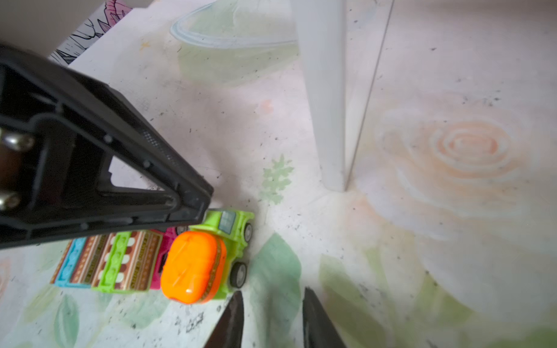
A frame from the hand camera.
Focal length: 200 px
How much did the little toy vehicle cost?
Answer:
I can't tell its price from the photo.
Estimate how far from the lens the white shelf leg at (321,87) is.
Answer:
~2.5 inches
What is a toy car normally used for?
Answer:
Children's play.
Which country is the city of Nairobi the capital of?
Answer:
Nairobi is the capital of Kenya.
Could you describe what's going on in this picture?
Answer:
A black gripper reaches in from the left over a colorful toy vehicle with an orange, rounded part on it. The toy sits on a pale surface printed with soft leaves and ripples, and a white post stands nearby.
